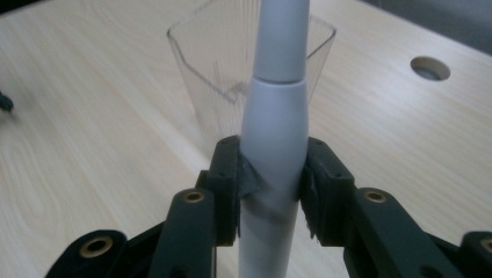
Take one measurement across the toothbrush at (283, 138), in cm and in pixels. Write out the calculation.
True size ≈ 2.3 cm
Endpoints: (241, 138), (308, 139)
Apparent size = √((308 − 241)² + (139 − 138)²) = 67 px
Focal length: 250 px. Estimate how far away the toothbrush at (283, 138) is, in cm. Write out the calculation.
Depth = focal length × true size ÷ apparent size = 250 × 2.3 ÷ 67 = 8.6 cm
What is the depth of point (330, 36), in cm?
18.4
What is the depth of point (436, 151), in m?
0.27
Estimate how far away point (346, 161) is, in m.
0.26
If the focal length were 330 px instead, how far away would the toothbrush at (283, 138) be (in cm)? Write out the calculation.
Depth = focal length × true size ÷ apparent size = 330 × 2.3 ÷ 67 = 11.3 cm
